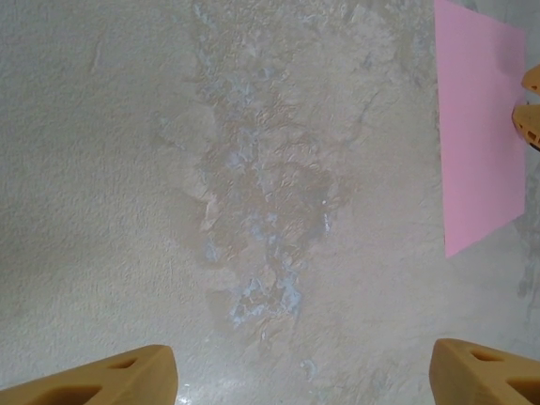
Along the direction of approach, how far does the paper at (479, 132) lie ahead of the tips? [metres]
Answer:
0.258 meters
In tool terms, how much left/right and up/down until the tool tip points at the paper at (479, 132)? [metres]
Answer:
right by 0.159 meters and up by 0.003 meters
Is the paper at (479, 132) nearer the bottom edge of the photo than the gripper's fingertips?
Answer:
no
